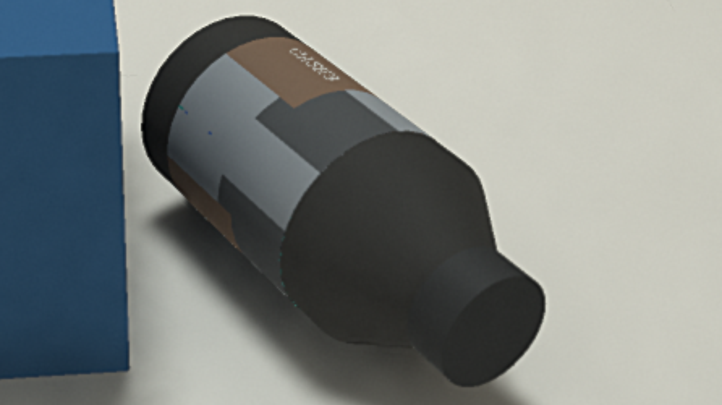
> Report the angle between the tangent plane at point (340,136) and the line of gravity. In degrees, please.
75
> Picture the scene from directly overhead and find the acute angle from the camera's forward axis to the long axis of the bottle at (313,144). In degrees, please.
38
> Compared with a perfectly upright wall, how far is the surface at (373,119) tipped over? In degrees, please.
81
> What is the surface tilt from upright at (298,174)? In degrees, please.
45
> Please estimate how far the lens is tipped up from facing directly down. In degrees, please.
56
